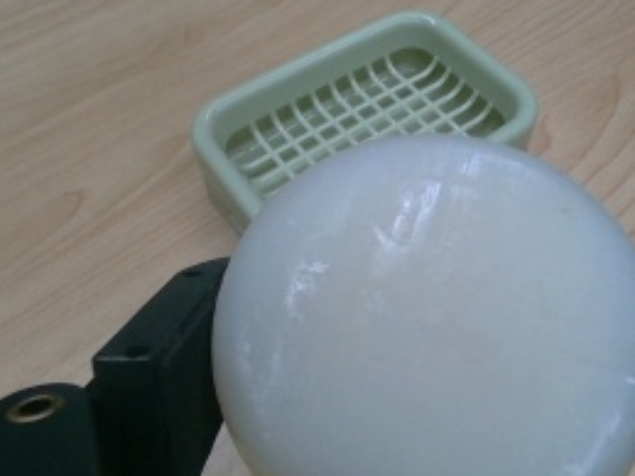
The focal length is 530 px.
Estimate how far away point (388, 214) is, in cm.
7.6
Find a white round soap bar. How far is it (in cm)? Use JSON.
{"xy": [437, 339], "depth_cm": 7.0}
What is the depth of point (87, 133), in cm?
23.8
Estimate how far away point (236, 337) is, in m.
0.073
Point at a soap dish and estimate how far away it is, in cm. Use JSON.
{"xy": [400, 79], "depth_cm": 23.5}
